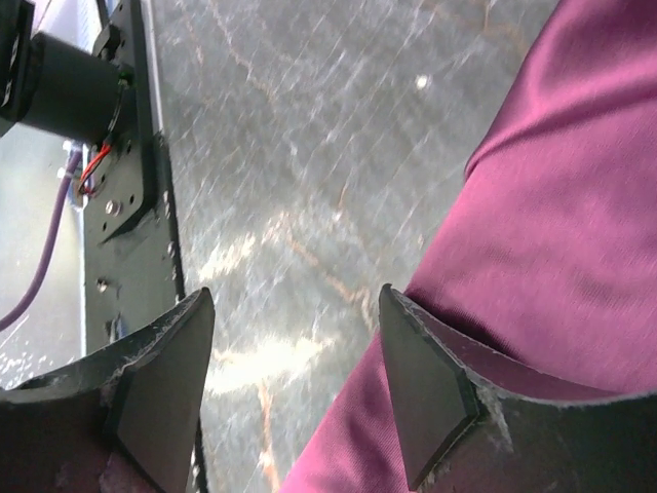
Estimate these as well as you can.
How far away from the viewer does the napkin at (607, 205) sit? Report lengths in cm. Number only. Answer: 11.7
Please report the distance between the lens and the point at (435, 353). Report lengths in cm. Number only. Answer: 9.2
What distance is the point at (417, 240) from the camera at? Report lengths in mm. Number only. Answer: 154
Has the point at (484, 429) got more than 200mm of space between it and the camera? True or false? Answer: false
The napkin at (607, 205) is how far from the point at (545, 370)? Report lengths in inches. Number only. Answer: 1.8
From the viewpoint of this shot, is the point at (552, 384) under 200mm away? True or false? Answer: true
